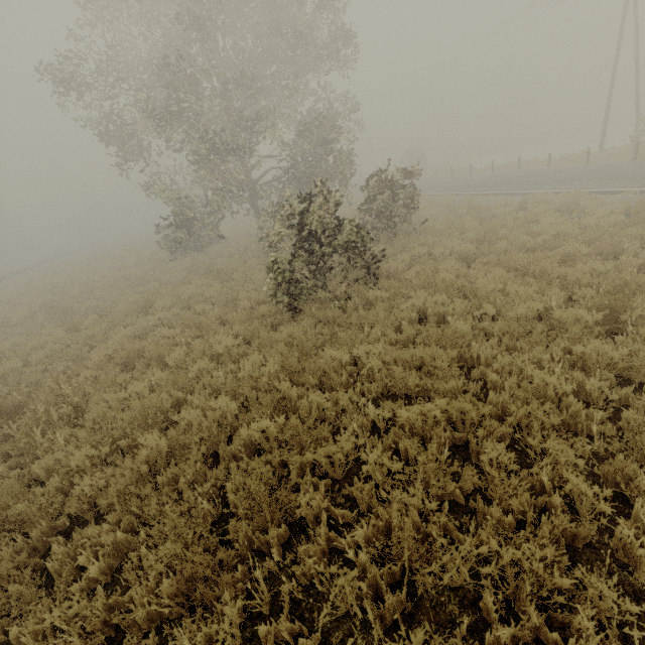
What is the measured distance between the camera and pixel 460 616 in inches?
110

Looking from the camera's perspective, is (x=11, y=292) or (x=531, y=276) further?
(x=11, y=292)

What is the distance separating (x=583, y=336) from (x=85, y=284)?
77.7 feet

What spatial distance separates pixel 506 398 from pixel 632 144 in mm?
29075

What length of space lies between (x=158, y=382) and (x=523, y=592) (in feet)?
21.3

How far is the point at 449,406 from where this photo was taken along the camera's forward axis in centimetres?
419

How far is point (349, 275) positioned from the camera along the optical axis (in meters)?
10.1

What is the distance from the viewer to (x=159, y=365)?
8016 mm

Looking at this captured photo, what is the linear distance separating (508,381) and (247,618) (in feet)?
13.9

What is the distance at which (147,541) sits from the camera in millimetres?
4051

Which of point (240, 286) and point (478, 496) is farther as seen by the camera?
point (240, 286)

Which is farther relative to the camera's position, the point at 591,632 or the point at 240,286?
the point at 240,286

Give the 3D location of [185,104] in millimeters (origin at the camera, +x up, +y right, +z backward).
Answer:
(9615, -6017, -14211)

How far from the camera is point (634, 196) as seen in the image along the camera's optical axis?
1238 centimetres

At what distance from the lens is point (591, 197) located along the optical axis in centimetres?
1290

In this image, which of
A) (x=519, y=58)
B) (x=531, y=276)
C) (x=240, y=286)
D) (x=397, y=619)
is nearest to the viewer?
(x=397, y=619)

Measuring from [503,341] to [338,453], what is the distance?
369 centimetres

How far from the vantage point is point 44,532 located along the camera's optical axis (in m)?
4.27

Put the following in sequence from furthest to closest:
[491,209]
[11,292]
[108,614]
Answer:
[11,292]
[491,209]
[108,614]

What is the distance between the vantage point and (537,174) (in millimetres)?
20156

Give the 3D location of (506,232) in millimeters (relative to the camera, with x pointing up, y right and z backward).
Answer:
(3164, 6452, -11312)
